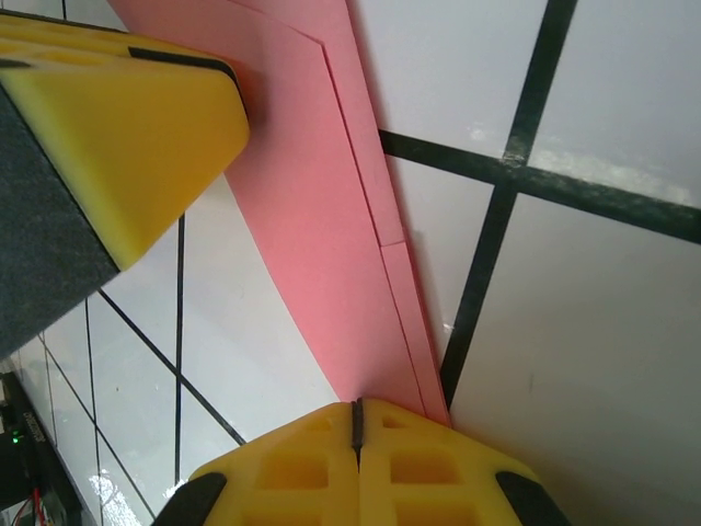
Operator: Where along the depth axis is the paper at (318, 219), counting from the camera?
Robot: 9.3 centimetres
Operator: Could you estimate how far point (546, 328) is from the camera?
Robot: 6.6 centimetres
Operator: What's the camera's distance to point (117, 426)?
Robot: 22.8 centimetres
Operator: Point (490, 346) vs point (203, 395), which is nearer the lens?
Robot: point (490, 346)
Operator: Depth to point (443, 311), please.
Robot: 7.8 centimetres
Operator: Camera distance of point (207, 442)?
Robot: 15.5 centimetres
